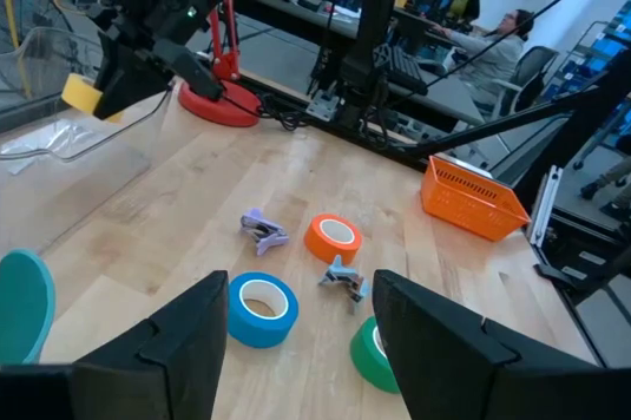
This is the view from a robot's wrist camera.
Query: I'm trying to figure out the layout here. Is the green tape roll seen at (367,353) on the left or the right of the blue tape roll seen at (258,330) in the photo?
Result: right
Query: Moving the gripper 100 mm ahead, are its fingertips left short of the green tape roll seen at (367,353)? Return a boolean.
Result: true
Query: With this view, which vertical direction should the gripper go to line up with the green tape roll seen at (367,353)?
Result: down
